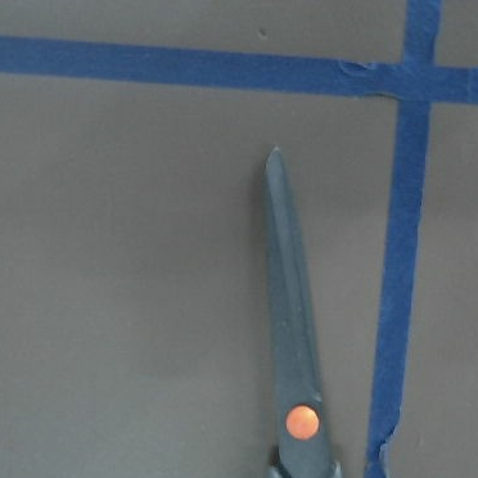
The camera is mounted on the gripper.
**What distance is the orange pivot screw from the camera at, in cm? A rough figure will do. Format: JSON**
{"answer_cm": 18}

**Tell me the width of the orange pivot screw in the real world. Use cm. A rough figure will do. Format: JSON**
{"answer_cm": 1}

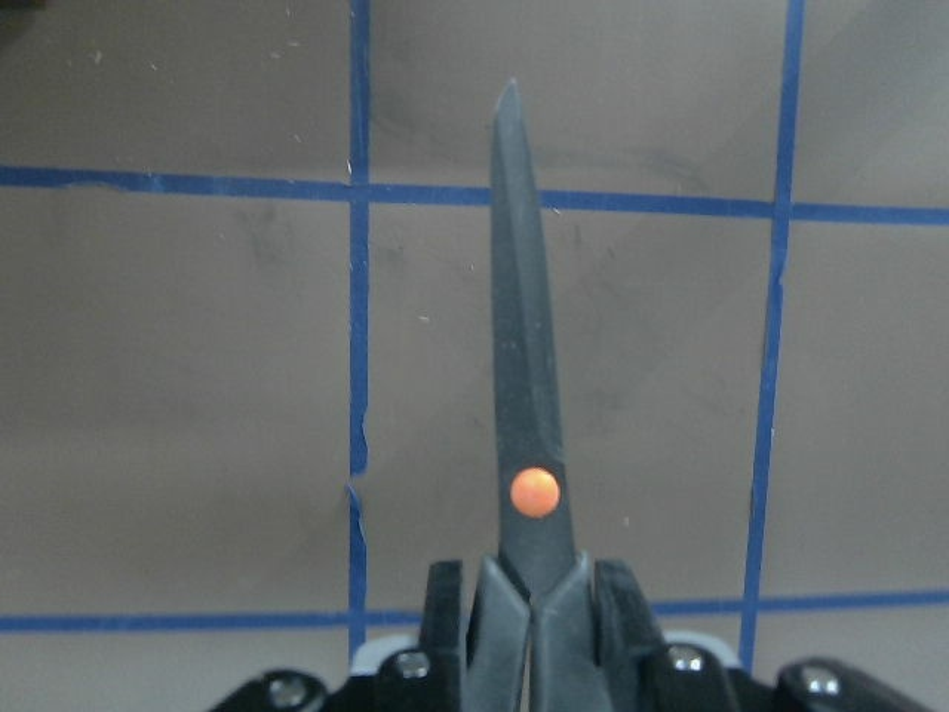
**What distance is the orange pivot screw from the camera at, in cm? A rough figure will do. Format: JSON**
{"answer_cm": 14}

